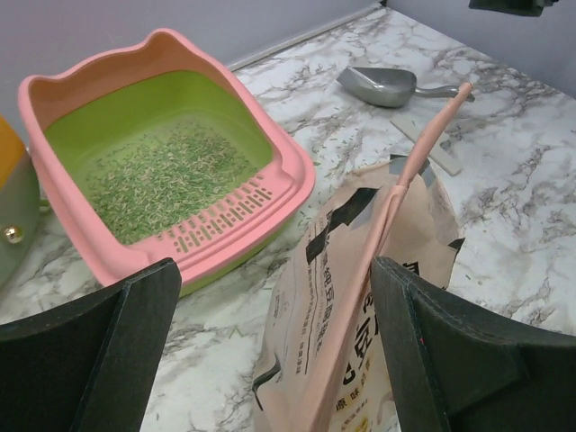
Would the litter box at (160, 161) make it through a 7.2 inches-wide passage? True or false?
false

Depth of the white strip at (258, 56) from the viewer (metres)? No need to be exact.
0.73 metres

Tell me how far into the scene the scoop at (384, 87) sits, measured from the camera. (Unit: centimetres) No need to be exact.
61 centimetres

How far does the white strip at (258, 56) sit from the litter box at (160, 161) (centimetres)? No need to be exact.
35 centimetres

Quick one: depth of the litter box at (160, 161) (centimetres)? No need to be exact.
53 centimetres

